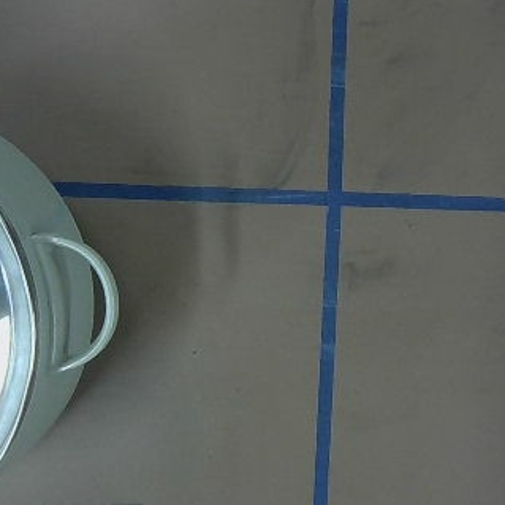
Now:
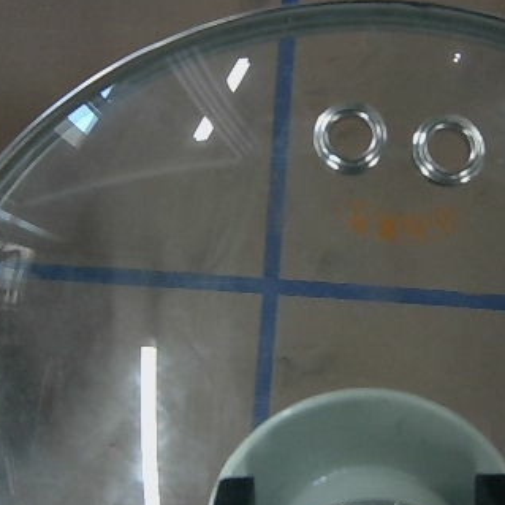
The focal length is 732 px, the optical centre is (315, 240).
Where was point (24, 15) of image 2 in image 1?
out of view
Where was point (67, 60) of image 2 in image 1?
[148, 0]
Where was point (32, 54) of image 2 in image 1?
out of view
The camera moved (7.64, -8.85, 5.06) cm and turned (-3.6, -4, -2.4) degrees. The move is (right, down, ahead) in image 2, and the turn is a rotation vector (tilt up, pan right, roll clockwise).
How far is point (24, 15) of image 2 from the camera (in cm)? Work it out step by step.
Match in image 1: out of view, so can't triangulate
Depth ≈ 42.8 cm
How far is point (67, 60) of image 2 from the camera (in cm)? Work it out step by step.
Match in image 1: (148, 0)
Lens distortion: small
Without the rotation = (148, 0) rotated by (3.6, 4, 2.4) degrees = (209, -54)
Disparity in x = 209 - 67 = 142 px
Pixels from centre = 209 - 315 = -106 px
Depth = (focal length · move right - pixels from centre · move ahead) / disparity = (732 · 7.64 - (-106) · 5.06) / 142 = (5592.48 - (-536.36)) / 142 = 6128.84 / 142 = 43.2 cm
